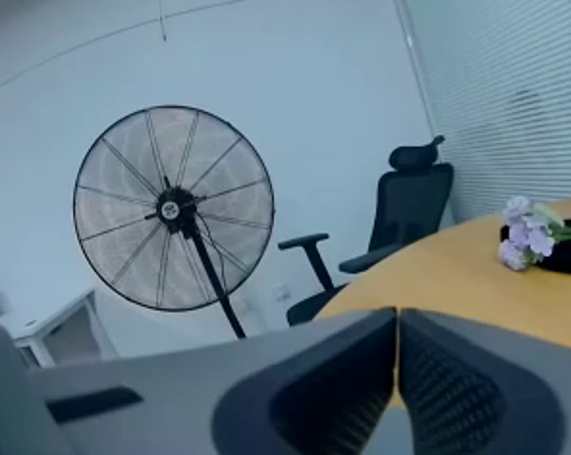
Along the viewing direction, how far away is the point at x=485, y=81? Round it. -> About 0.86 meters.
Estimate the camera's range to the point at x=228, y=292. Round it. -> About 1.33 meters.
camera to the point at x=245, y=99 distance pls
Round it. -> About 1.63 meters.
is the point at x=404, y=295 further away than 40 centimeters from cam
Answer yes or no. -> Yes.
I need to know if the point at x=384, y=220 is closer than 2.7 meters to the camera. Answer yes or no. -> Yes.
